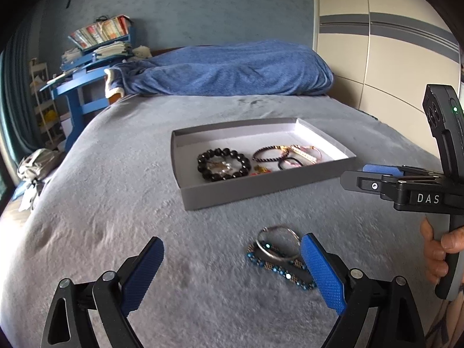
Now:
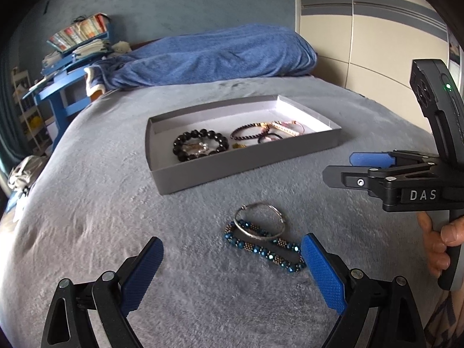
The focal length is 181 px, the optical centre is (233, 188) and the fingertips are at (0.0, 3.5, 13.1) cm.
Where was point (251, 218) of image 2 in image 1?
[271, 240]
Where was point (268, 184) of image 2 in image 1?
[287, 208]
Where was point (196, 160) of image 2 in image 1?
[222, 182]
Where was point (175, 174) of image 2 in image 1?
[201, 192]
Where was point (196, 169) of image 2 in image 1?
[222, 189]
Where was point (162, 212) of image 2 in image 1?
[187, 227]
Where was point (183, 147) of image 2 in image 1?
[207, 165]
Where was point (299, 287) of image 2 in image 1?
[311, 303]
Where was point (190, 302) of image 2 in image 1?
[213, 313]
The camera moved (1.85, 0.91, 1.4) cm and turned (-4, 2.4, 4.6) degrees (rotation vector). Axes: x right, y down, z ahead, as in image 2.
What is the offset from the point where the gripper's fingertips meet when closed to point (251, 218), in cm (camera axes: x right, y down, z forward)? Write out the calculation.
In image 1: (271, 240)
Lens distortion: too large to triangulate
Depth ≈ 17.0 cm
Right of the camera = (x - centre x) × depth / focal length = (251 - 233) × 17.0 / 181 = 1.7 cm
Down from the camera = (y - centre y) × depth / focal length = (218 - 188) × 17.0 / 181 = 2.8 cm
From the fingertips = (right, down, depth) - fingertips = (1.7, 2.8, 17.0) - (0.0, 3.5, 13.1) = (1.7, -0.7, 3.9) cm
Is that point where the fingertips would close? no
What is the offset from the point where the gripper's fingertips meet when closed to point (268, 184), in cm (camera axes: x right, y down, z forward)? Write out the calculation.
In image 1: (287, 208)
Lens distortion: too large to triangulate
Depth ≈ 20.5 cm
Right of the camera = (x - centre x) × depth / focal length = (268 - 233) × 20.5 / 181 = 4.0 cm
Down from the camera = (y - centre y) × depth / focal length = (184 - 188) × 20.5 / 181 = -0.5 cm
From the fingertips = (right, down, depth) - fingertips = (4.0, -0.5, 20.5) - (0.0, 3.5, 13.1) = (4.0, -4.0, 7.4) cm
Is that point where the fingertips would close? no
